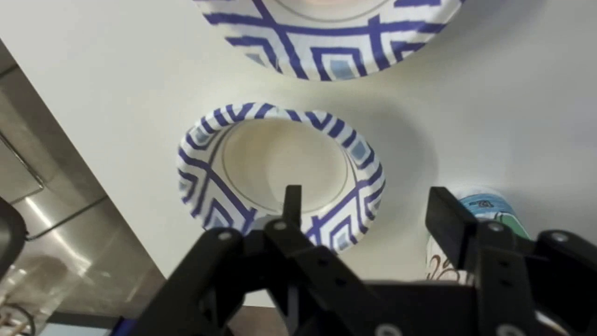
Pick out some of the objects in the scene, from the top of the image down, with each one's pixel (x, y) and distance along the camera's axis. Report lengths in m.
blue patterned paper bowl: [236, 165]; 0.273 m
white paper cup: [485, 203]; 0.238 m

